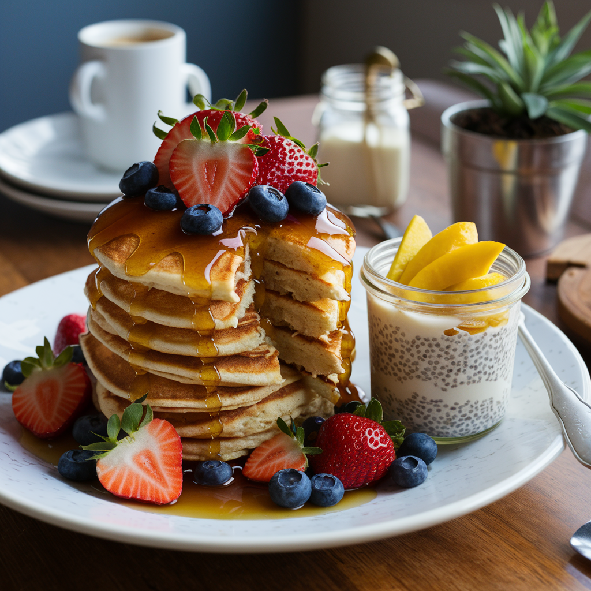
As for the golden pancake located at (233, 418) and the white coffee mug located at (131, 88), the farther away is the white coffee mug.
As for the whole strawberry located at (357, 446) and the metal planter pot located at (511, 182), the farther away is the metal planter pot.
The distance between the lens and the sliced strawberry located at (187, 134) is 468 millimetres.
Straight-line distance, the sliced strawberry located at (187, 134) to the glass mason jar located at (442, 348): 149 millimetres.
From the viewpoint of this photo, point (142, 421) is 430 millimetres away.
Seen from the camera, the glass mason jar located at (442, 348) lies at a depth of 452 millimetres.
